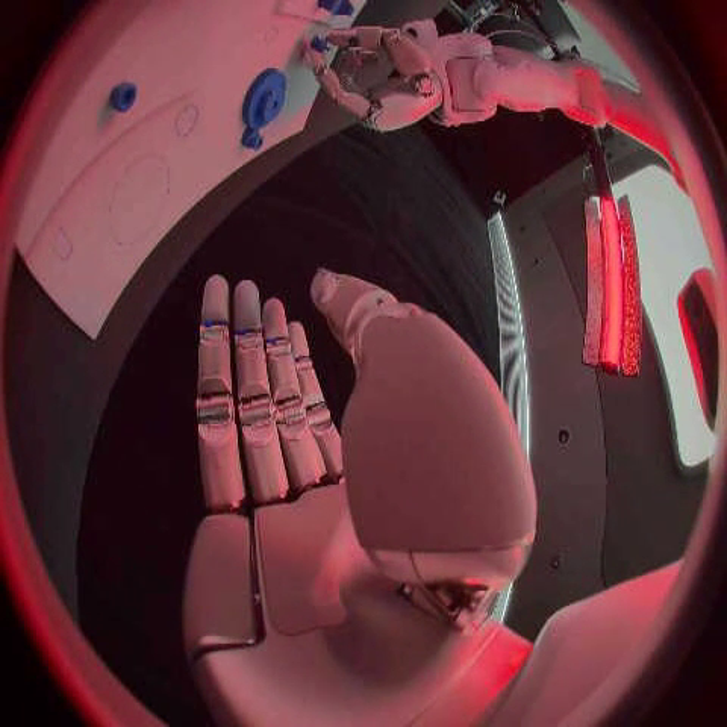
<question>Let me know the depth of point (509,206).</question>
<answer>Depth: 200.4 cm.</answer>
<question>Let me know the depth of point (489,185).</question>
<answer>Depth: 197.1 cm.</answer>
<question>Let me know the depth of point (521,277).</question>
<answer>Depth: 169.2 cm.</answer>
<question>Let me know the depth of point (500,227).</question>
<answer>Depth: 211.4 cm.</answer>
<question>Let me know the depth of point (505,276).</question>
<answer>Depth: 190.8 cm.</answer>
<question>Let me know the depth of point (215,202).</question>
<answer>Depth: 18.8 cm.</answer>
